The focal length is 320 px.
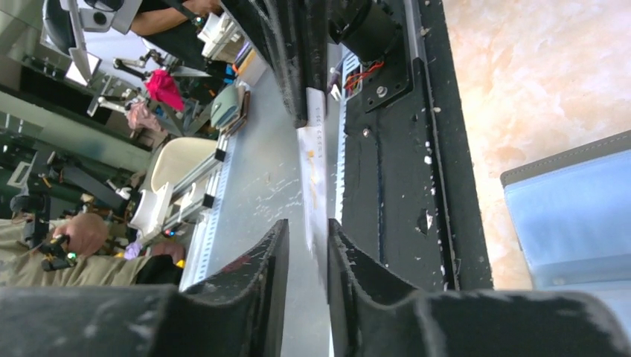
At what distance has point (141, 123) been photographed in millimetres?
2949

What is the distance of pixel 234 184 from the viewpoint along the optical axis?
0.651 metres

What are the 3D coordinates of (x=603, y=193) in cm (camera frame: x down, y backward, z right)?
(0.7, -18.2, 16.4)

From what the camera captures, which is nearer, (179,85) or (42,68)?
(179,85)

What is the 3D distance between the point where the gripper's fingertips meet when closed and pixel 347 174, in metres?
0.248

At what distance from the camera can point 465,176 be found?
0.927ft

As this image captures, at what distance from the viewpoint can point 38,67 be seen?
4141 mm

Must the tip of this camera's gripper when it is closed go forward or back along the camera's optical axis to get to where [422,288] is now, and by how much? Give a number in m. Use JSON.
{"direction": "back", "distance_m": 0.077}

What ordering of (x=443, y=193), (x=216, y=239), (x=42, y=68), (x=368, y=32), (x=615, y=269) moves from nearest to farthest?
(x=615, y=269) < (x=443, y=193) < (x=368, y=32) < (x=216, y=239) < (x=42, y=68)

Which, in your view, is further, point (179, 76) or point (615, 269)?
point (179, 76)

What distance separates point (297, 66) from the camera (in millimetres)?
115

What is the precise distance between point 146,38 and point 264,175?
118.1 cm

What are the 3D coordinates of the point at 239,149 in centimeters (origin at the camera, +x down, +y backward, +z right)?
(-6.9, -70.6, -16.8)

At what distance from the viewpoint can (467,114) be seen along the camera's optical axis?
0.986ft

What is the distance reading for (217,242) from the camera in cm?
60.9

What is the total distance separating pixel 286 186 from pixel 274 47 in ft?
1.229

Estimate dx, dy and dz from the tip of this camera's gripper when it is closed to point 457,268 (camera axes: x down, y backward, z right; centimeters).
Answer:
(5.0, -11.0, 11.8)

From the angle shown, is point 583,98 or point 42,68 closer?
point 583,98

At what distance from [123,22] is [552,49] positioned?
0.749 m

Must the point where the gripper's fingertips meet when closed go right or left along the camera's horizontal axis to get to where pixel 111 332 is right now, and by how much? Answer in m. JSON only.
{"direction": "left", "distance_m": 0.022}

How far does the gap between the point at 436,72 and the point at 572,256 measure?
0.239 metres

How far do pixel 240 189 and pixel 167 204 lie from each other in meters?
0.384

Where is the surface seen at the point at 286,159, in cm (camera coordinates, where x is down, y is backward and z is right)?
(-3.4, -52.3, -4.8)

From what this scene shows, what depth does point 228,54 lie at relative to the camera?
1.309 meters

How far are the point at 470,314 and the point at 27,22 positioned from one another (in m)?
5.583

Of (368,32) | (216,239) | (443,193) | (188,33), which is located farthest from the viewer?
(188,33)

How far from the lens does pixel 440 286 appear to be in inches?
2.93
